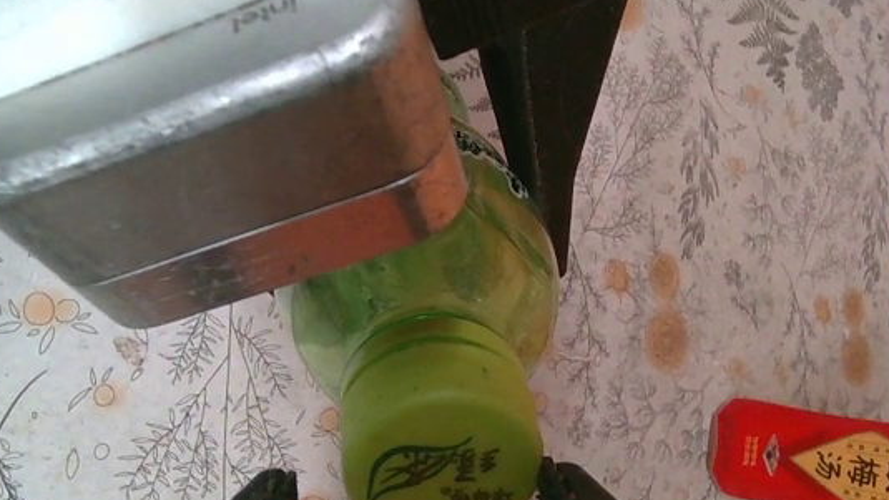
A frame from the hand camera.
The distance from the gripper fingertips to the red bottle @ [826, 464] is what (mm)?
341
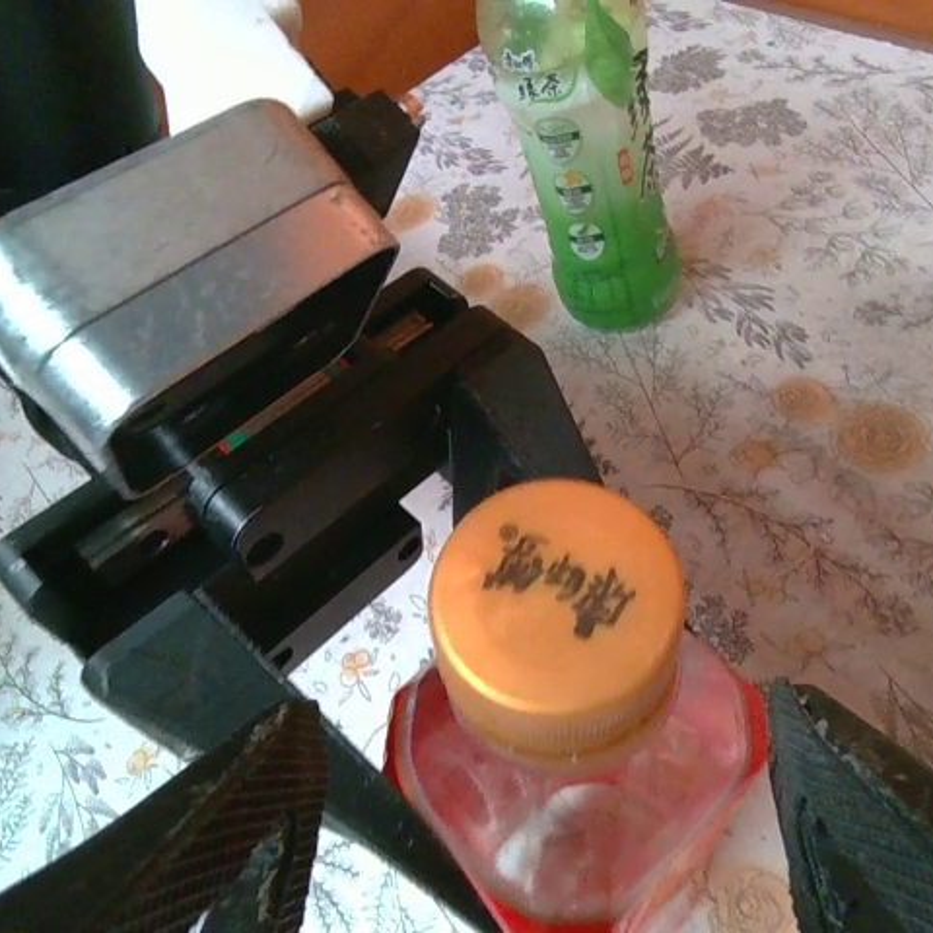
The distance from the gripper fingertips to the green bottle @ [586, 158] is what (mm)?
289
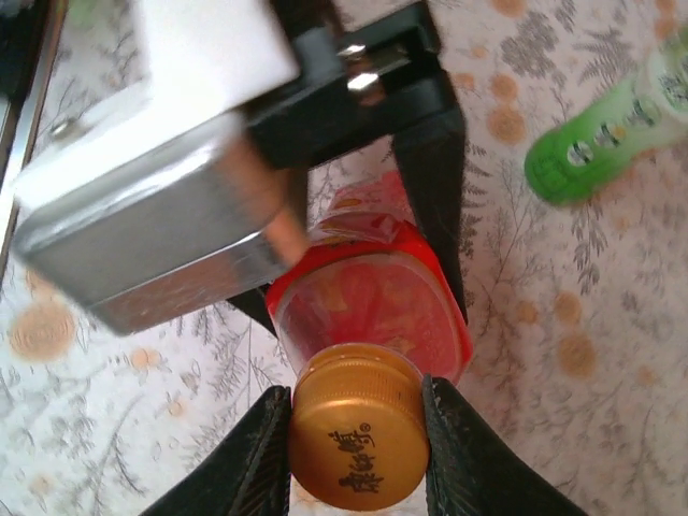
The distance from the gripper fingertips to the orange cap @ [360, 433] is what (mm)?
12
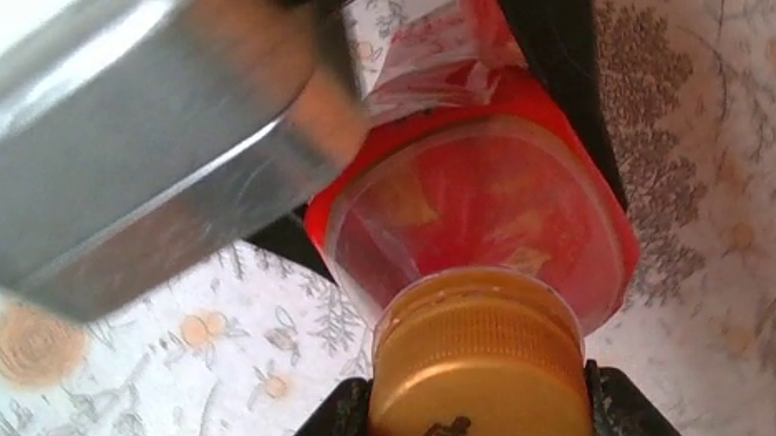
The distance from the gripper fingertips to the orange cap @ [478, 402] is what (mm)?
14
